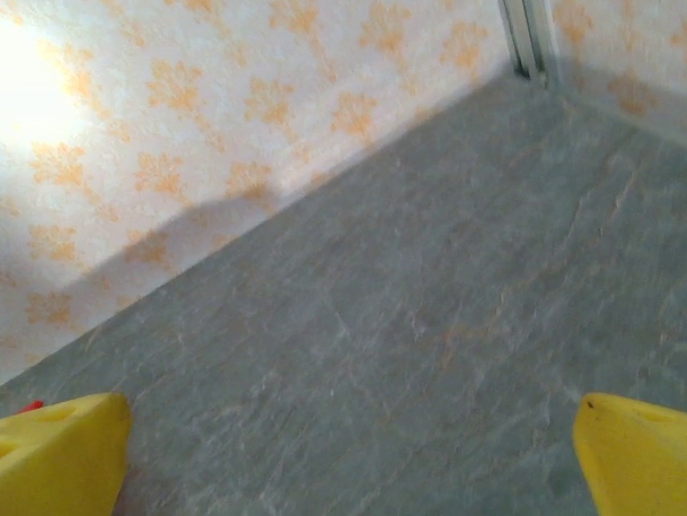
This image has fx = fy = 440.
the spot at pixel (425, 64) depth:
48 cm
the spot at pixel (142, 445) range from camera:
35 cm
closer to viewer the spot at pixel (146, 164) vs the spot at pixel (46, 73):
The spot at pixel (46, 73)
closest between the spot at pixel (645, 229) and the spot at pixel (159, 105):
The spot at pixel (645, 229)
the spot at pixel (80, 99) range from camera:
41 cm
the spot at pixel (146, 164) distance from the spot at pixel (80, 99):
8 cm
